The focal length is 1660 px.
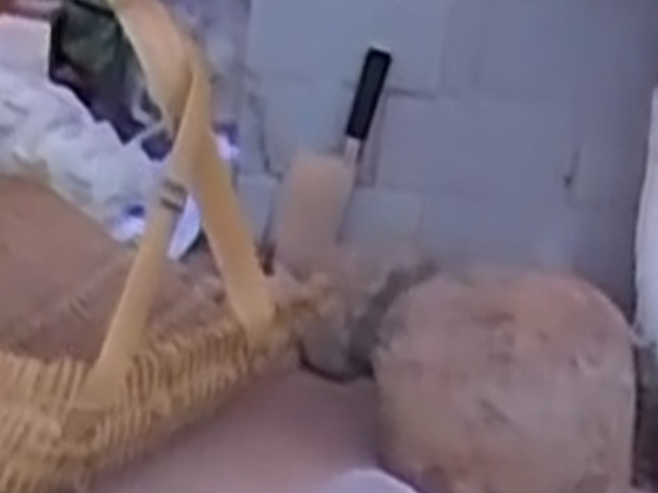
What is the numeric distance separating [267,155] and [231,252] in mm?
505

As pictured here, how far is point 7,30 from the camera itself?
6.136ft

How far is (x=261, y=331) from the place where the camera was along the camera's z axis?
1.381 metres

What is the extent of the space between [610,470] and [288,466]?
0.326 m

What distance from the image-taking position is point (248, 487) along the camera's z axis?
1583 millimetres

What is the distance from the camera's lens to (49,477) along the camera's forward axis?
1.296 meters

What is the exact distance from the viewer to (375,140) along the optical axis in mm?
1892

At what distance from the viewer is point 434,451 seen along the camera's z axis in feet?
4.759

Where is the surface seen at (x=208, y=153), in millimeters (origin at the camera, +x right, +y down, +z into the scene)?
(-91, -70, 1245)

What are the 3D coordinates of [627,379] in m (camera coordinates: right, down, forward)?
(0.251, 0.113, 1.423)

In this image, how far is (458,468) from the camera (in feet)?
4.774

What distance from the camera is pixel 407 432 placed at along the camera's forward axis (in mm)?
1450

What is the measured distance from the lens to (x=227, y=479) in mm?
1553

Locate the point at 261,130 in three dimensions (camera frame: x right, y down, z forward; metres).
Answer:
(-0.074, -0.127, 1.815)
